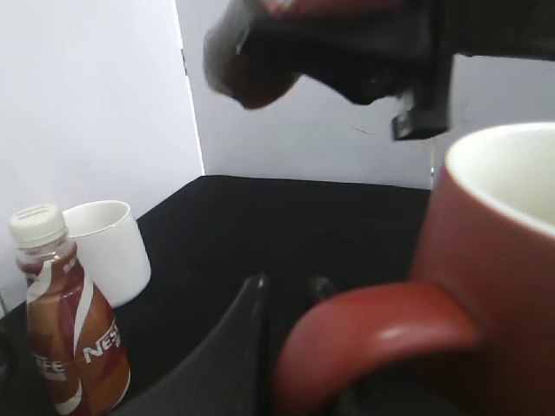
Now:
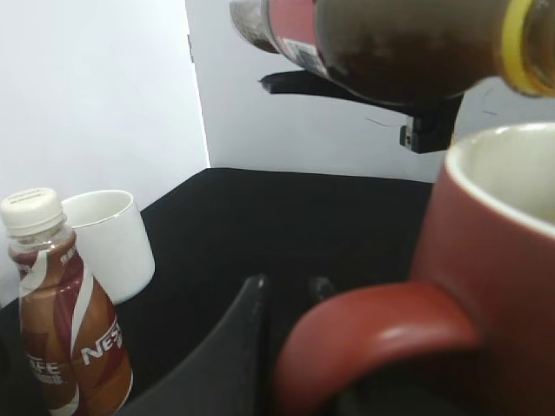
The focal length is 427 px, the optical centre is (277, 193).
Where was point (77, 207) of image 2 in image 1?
[76, 218]
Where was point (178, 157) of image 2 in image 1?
[174, 166]
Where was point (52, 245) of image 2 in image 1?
[56, 256]
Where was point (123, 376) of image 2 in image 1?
[122, 373]
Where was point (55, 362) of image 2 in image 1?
[59, 361]
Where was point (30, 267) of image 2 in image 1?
[36, 276]
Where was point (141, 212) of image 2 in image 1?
[137, 221]
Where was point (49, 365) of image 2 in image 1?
[54, 363]
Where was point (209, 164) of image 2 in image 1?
[203, 172]
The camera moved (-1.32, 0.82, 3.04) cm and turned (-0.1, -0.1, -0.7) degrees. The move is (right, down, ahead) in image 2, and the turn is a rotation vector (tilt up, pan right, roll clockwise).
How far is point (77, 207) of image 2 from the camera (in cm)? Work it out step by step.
In image 1: (76, 218)
Lens distortion: small
With the camera's turn undone = (76, 218) rotated by (0.1, 0.1, 0.7) degrees = (77, 215)
Shift in y = 215 − 207 = 8 px, too small to triangulate
Depth ≈ 44.7 cm
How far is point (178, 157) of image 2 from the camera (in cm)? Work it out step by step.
In image 1: (174, 166)
Lens distortion: small
With the camera's turn undone = (174, 166) rotated by (0.1, 0.1, 0.7) degrees = (175, 164)
Shift in y = 164 − 157 = 7 px, too small to triangulate
Depth ≈ 68.4 cm
